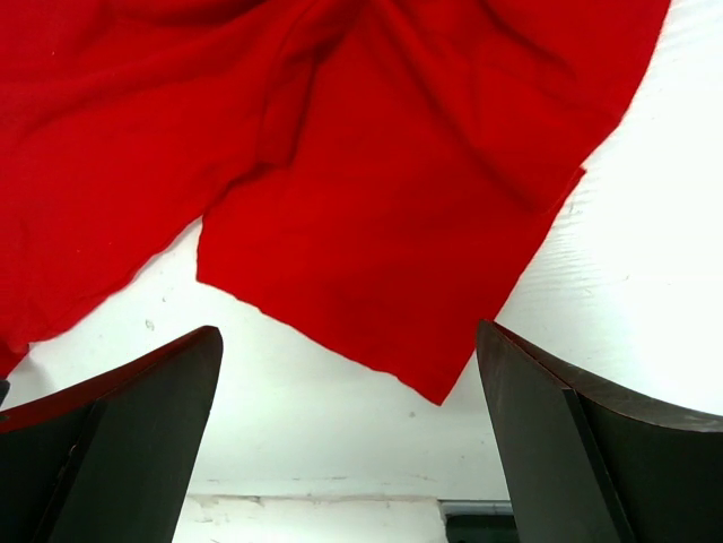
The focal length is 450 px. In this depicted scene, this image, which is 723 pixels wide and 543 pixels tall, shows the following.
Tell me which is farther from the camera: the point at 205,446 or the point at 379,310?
the point at 205,446

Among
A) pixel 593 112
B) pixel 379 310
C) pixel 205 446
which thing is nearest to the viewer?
pixel 593 112

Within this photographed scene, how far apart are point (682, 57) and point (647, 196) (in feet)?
0.167

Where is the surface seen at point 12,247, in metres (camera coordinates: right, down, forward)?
(-0.230, -0.018, 0.289)

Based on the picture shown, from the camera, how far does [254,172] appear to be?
221 mm

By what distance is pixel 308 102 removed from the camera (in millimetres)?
198

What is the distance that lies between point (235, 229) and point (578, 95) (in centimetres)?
17.1

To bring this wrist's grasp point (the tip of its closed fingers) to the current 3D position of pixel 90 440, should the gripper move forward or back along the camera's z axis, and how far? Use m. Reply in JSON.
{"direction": "back", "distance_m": 0.071}

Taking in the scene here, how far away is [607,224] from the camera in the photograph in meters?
0.189

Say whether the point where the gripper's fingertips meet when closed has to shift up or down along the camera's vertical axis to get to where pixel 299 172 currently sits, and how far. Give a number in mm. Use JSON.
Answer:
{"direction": "up", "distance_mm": 68}

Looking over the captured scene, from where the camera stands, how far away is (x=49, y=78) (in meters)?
0.226

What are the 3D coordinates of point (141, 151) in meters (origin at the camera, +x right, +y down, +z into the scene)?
(-0.116, -0.065, 0.231)

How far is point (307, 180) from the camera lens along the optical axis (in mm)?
215

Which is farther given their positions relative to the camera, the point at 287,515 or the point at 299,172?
the point at 287,515

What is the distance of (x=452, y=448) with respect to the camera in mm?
269

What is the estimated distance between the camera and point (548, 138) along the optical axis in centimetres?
17.8

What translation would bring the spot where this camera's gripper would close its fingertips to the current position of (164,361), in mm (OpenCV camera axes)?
(-43, 2, -42)

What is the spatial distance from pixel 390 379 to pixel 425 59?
16.7cm

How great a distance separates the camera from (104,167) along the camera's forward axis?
242 millimetres

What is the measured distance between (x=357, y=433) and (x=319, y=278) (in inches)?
4.39

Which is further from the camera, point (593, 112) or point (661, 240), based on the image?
point (661, 240)

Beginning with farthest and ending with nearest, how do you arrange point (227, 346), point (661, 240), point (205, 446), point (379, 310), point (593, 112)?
1. point (205, 446)
2. point (227, 346)
3. point (379, 310)
4. point (661, 240)
5. point (593, 112)

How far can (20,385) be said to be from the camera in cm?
36.5

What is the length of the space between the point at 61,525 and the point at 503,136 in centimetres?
18.1

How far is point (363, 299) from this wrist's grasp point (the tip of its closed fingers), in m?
0.087

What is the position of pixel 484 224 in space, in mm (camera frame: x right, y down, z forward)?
(54, -23, 201)

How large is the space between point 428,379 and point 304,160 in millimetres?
134
